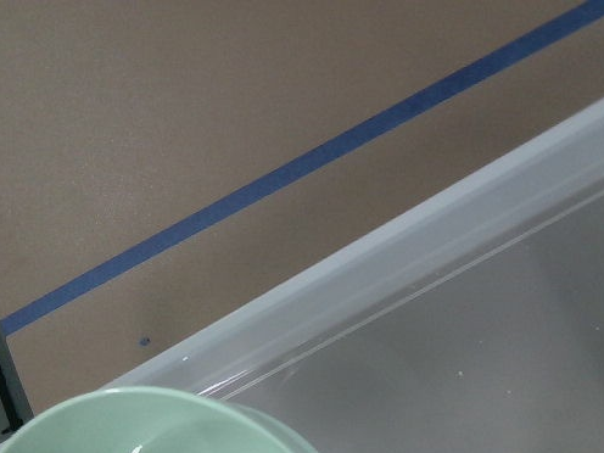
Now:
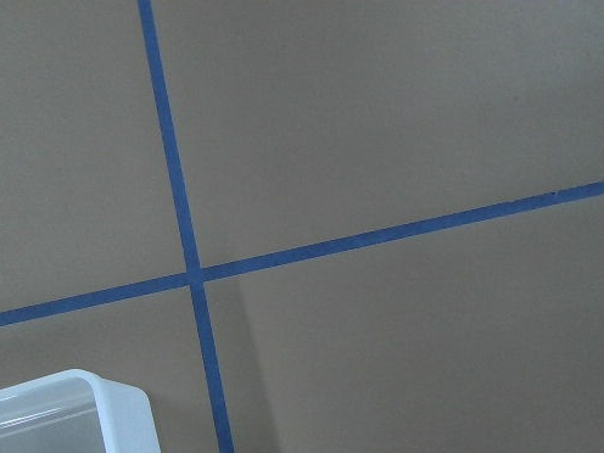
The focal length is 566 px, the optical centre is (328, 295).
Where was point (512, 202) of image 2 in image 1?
out of view
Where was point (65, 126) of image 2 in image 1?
out of view
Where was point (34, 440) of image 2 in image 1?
[528, 255]
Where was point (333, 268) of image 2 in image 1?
out of view
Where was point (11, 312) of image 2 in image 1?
[432, 87]
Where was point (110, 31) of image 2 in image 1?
out of view
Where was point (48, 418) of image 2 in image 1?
[538, 219]
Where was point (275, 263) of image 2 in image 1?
out of view
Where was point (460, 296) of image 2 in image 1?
out of view
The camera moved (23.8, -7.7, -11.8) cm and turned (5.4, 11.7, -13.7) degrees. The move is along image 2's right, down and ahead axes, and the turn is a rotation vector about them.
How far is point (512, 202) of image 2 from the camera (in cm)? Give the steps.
In image 1: out of view, so can't triangulate
Estimated depth ~ 41.6 cm
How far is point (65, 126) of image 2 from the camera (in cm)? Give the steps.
In image 1: out of view, so can't triangulate
Estimated depth ~ 42.4 cm
